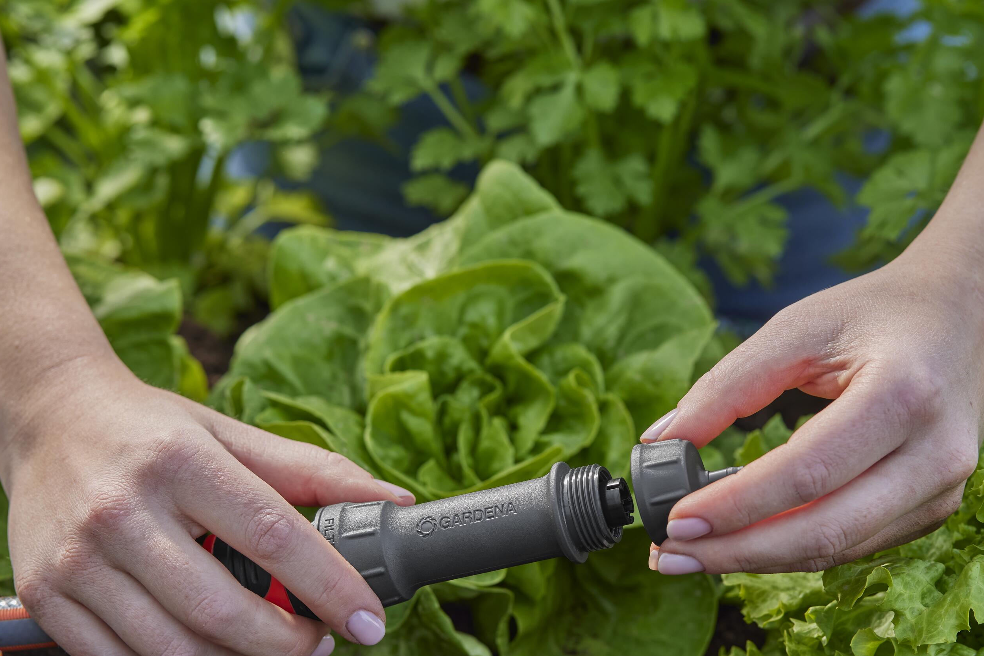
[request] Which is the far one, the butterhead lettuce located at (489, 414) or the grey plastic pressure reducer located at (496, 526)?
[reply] The butterhead lettuce
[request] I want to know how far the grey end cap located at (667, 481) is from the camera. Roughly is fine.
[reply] 0.47 m
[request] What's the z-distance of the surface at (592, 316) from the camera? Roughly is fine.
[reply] 0.66 m
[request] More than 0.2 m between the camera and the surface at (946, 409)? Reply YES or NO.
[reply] YES
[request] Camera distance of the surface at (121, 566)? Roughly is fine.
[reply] 0.48 m
